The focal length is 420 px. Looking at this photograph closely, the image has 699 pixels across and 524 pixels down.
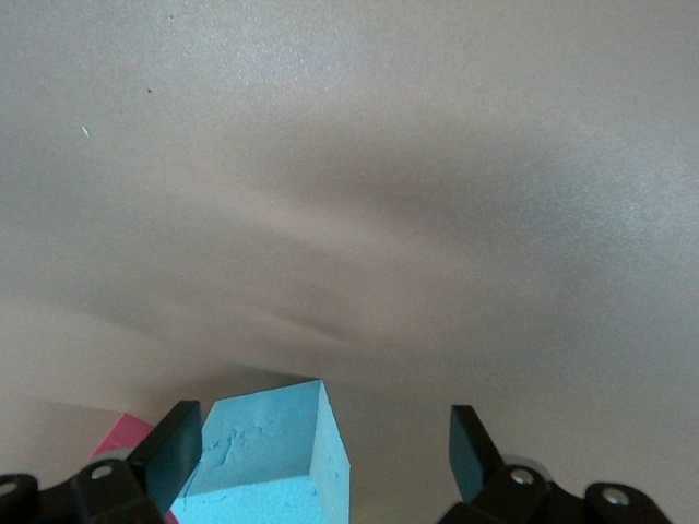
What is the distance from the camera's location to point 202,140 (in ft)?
0.586

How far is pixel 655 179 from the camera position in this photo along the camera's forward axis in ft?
0.592

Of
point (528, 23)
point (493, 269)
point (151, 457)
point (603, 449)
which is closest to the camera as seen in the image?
point (151, 457)

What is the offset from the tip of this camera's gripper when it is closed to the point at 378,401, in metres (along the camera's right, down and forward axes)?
(0.024, 0.008, 0.056)

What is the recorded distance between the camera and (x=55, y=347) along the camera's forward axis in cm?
21.4

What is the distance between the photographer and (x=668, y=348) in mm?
207

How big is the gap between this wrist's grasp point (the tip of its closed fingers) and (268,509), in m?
0.041

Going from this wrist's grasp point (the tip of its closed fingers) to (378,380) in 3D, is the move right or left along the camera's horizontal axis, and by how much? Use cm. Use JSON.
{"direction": "right", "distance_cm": 2.3}

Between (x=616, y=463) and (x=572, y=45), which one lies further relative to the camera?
(x=616, y=463)

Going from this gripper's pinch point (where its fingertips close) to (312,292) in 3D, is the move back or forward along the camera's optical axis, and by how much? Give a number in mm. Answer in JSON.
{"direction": "forward", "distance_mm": 36}

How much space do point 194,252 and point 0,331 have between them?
113 mm

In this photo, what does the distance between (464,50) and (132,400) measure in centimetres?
23.2

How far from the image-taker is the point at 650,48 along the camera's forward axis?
0.164 metres

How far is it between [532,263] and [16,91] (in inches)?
9.18

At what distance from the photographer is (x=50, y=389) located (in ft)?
0.729

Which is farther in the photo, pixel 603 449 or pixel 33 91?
pixel 603 449

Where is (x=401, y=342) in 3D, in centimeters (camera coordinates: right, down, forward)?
(2.4, 3.7, 20.9)

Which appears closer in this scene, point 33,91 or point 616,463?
point 33,91

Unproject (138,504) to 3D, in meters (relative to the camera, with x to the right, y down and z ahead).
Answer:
(-0.044, 0.049, 0.086)

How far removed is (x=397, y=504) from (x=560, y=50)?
0.243 meters

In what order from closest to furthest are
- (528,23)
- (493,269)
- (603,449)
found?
(528,23)
(493,269)
(603,449)

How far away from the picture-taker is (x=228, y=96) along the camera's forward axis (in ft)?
0.567

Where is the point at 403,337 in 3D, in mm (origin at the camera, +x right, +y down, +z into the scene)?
(25, 35, 208)

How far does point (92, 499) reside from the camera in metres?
0.093

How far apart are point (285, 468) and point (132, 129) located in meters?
0.154

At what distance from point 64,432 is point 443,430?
0.208 meters

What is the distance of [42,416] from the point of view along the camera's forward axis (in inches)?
8.99
